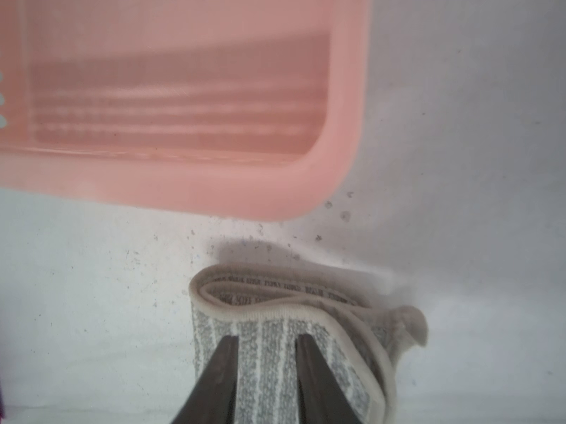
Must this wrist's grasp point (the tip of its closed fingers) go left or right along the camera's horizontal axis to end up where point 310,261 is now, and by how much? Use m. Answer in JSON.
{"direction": "right", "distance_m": 0.020}

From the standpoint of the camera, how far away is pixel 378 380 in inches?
4.91

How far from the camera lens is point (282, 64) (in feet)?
0.397

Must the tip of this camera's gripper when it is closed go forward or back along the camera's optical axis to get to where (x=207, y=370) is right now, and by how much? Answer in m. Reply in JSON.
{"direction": "back", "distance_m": 0.023}

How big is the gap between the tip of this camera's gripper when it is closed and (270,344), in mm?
48

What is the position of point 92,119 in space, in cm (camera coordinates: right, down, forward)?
(-13.2, -5.9, 15.7)

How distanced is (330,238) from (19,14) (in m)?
0.261

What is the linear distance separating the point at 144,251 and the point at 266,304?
0.099 meters

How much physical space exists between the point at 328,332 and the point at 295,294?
0.024 meters

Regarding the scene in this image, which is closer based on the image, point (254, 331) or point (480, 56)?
point (480, 56)

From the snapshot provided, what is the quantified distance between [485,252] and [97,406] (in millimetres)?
308

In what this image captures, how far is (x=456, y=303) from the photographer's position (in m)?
0.118

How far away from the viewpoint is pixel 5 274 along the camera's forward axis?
21.3 cm

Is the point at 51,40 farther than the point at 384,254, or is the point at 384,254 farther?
the point at 51,40

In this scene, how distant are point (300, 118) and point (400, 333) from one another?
113 millimetres

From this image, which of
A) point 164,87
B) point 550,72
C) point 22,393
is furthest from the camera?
point 22,393

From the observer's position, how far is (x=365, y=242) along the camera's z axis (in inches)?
4.94

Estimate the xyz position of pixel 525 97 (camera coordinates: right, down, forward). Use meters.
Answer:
(0.097, -0.043, 0.101)

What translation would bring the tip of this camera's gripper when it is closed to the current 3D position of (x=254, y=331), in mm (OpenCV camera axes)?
(-12, 12, 39)

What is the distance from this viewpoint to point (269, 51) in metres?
0.121

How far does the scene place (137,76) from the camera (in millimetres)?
142

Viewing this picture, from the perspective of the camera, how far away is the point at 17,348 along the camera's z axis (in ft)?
0.738

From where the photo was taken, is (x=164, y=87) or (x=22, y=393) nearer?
(x=164, y=87)

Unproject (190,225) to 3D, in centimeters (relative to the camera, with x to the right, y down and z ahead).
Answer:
(-6.0, 0.9, 15.1)

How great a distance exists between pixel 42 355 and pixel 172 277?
18.6cm

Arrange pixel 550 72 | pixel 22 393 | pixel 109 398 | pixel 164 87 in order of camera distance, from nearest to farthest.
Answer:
pixel 550 72, pixel 164 87, pixel 109 398, pixel 22 393

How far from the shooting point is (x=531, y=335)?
11.2 centimetres
